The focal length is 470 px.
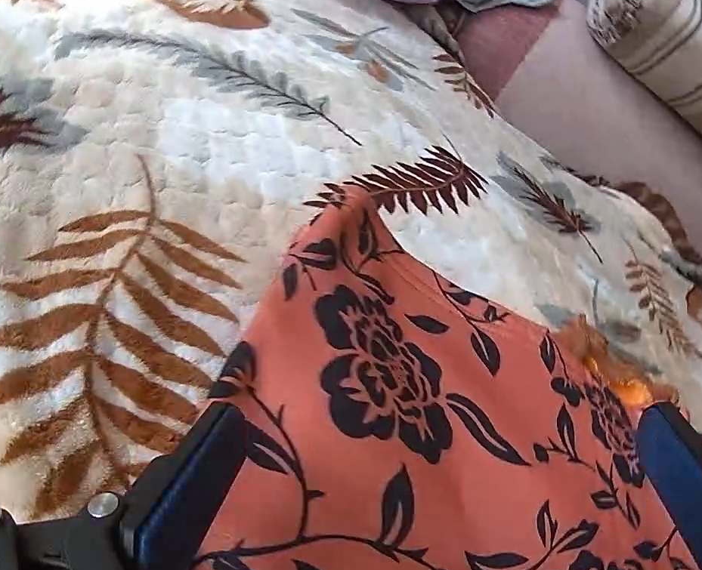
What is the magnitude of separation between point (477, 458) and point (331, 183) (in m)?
0.192

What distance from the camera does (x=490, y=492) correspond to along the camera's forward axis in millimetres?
176

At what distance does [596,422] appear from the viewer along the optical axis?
0.239m

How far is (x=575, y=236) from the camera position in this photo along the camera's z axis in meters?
0.441

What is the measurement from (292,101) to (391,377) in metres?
0.239

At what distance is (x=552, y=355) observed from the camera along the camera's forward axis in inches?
10.27

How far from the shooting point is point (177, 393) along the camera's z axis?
0.167 metres

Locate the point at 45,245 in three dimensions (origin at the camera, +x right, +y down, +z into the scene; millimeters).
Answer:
(-133, -15, 168)

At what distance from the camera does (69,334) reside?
152 millimetres

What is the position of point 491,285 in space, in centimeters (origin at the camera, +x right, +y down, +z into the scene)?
(9.8, 0.1, 31.5)

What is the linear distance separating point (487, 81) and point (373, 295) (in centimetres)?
49.0

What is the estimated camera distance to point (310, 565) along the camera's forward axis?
0.127m

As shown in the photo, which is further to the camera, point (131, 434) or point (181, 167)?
point (181, 167)

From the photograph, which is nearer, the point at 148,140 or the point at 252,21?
the point at 148,140

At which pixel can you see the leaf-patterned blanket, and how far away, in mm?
[63, 177], 193 mm

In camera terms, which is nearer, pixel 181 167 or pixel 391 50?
pixel 181 167

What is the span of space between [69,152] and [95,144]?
17 mm

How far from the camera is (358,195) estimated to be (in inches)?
9.47
